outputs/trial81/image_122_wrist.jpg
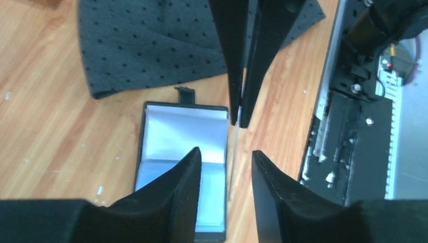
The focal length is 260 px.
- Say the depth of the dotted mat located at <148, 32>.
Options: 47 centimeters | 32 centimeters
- 32 centimeters
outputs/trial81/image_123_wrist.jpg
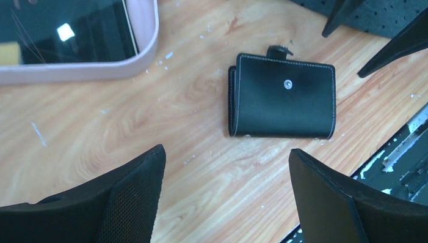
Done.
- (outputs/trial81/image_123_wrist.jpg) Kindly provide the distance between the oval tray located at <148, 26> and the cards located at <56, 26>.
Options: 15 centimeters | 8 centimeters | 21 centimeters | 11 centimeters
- 8 centimeters
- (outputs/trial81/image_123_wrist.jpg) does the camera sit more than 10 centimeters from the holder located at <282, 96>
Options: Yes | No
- Yes
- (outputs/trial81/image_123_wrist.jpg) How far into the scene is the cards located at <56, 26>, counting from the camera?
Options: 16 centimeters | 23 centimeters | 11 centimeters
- 23 centimeters
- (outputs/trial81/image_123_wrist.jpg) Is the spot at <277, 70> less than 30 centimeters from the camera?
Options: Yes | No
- Yes
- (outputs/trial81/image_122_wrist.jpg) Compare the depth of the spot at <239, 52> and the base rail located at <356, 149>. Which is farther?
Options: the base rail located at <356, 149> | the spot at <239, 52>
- the base rail located at <356, 149>
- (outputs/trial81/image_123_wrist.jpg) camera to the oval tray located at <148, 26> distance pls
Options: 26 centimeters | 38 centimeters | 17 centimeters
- 26 centimeters
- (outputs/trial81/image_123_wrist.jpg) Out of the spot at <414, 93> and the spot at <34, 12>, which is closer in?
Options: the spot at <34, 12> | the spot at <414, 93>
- the spot at <34, 12>
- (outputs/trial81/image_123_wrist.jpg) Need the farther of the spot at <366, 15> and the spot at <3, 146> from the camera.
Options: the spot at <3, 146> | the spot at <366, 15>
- the spot at <366, 15>
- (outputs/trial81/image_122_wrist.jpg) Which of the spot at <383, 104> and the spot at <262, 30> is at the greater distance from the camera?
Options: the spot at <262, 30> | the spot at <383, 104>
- the spot at <383, 104>
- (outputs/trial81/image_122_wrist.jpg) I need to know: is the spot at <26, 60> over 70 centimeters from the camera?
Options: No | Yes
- No
